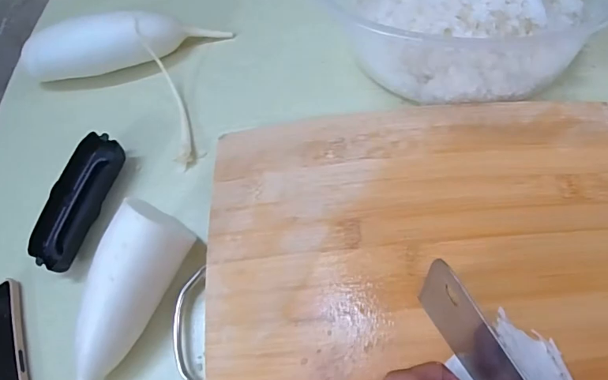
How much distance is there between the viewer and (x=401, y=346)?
0.857ft

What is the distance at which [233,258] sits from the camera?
1.036 feet

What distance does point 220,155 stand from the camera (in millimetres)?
354

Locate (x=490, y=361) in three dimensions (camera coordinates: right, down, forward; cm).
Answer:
(9.9, 9.2, 23.6)

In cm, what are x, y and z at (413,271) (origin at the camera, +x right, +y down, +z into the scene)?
(6.4, 4.8, 27.8)

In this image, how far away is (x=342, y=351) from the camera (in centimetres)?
27.0

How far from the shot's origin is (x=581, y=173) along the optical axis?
10.95 inches

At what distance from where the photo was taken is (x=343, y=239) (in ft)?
0.985

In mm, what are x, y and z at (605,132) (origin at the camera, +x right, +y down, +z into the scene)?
(200, -48, 286)

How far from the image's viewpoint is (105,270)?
0.297 metres

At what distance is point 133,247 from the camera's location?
0.299 m

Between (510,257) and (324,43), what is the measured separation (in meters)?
0.232

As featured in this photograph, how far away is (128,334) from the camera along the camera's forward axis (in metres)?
0.309
